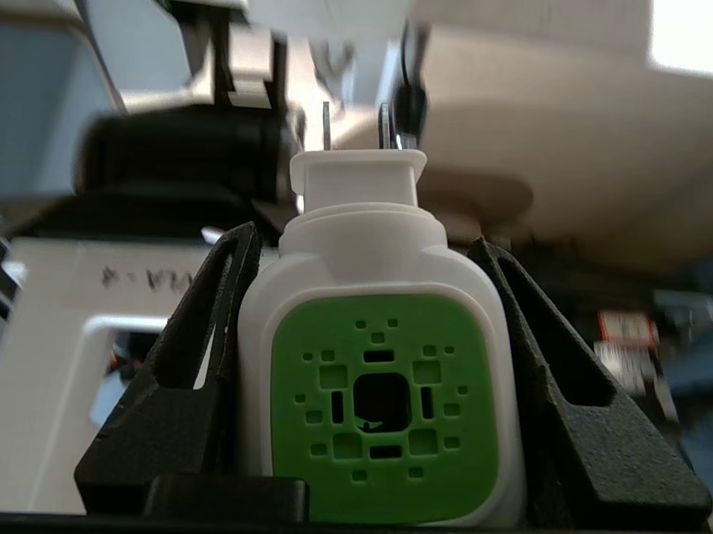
What depth would a depth sensor at the camera report for the surface at (52, 252)?
A. 308 millimeters
B. 212 millimeters
Answer: A.
Along the viewing direction, how far away is the surface at (66, 239)?
A. 575 millimeters
B. 312 millimeters
Answer: B.
Depth comparison between the surface at (694, 206) and the surface at (106, 225): which is farther?
A. the surface at (106, 225)
B. the surface at (694, 206)
Answer: B.
What's the range from the camera to the surface at (691, 204)?
A. 4677 millimeters
B. 1371 millimeters
C. 743 millimeters
D. 2532 millimeters
Answer: B.
Give the depth of the surface at (170, 208) relative to the camera.
A. 176 millimeters
B. 648 millimeters
C. 337 millimeters
D. 1244 millimeters
Answer: C.
From this vantage point, how far off is the surface at (633, 164)?
A. 826 millimeters
B. 1339 millimeters
Answer: B.
If you measured straight from the surface at (694, 206) to the surface at (106, 225) with a ruler, what would you get?
A. 716 millimeters
B. 1519 millimeters
C. 6842 millimeters
D. 3224 millimeters
Answer: B.
